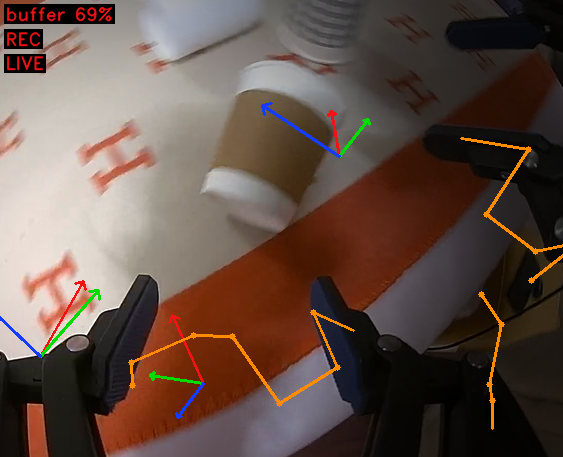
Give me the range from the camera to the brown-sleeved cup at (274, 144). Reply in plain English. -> The brown-sleeved cup at (274, 144) lies at roughly 0.16 m from the camera.
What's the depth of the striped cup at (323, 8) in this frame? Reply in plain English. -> The striped cup at (323, 8) is at a depth of 0.20 m.
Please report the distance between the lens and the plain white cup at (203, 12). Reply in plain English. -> The range from the camera to the plain white cup at (203, 12) is 0.20 m.
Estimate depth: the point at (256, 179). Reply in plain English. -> The point at (256, 179) has a depth from the camera of 0.17 m.
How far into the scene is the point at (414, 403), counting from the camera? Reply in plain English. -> The z-distance from the camera to the point at (414, 403) is 0.06 m.
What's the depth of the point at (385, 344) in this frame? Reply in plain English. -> The distance from the camera to the point at (385, 344) is 0.08 m.
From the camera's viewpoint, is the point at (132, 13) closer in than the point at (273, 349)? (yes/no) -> no
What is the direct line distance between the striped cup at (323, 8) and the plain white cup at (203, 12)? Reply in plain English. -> As the crow flies, the striped cup at (323, 8) to the plain white cup at (203, 12) is 0.09 m.
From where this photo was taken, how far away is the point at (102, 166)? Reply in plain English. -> The scene depth at the point at (102, 166) is 0.20 m.
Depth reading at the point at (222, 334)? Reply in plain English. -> Seen from the camera, the point at (222, 334) lies at a depth of 0.19 m.
